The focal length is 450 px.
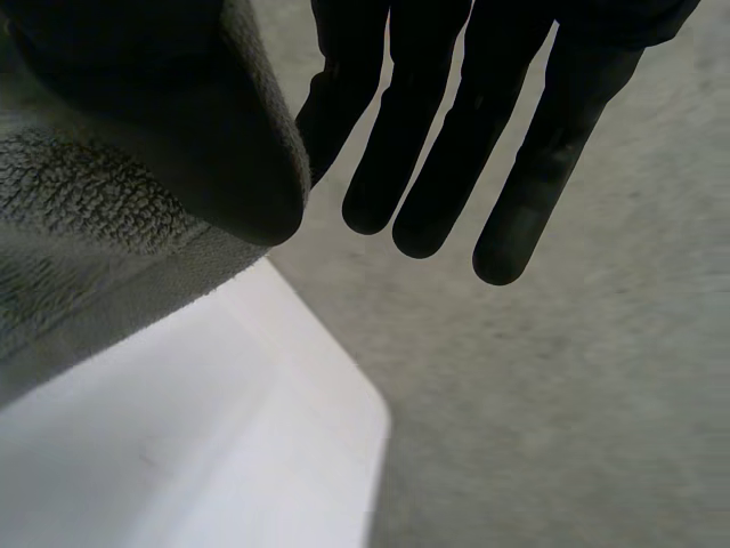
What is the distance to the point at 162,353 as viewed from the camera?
41.7 centimetres

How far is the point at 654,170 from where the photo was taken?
0.57m

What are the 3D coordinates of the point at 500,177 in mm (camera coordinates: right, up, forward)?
(188, 126, 608)

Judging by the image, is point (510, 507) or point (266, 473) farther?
point (510, 507)

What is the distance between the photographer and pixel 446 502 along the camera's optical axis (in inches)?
30.29

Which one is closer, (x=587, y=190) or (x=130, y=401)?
(x=130, y=401)

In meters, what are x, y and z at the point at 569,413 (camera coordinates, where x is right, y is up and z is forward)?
(0.319, -0.219, 0.683)

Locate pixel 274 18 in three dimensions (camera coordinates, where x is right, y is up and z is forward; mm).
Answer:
(-117, 340, 603)

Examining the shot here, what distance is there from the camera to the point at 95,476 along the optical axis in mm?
305

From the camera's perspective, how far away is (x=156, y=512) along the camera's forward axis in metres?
0.32

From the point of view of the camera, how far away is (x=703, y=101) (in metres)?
0.54

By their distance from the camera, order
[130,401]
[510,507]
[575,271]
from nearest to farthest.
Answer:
[130,401]
[575,271]
[510,507]

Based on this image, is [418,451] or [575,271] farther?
[418,451]

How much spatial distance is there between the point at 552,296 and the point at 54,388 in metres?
0.59

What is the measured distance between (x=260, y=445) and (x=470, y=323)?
0.36 m

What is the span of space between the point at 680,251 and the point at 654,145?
0.15m

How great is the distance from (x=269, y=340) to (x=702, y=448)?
0.65 meters

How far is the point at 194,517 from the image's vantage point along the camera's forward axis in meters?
0.34

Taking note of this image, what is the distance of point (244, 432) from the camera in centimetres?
43.8

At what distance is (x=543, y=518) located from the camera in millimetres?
743

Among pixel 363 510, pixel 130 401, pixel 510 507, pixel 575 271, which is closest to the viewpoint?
pixel 130 401

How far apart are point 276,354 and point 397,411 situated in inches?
10.75

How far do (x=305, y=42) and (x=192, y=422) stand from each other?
1.625 ft
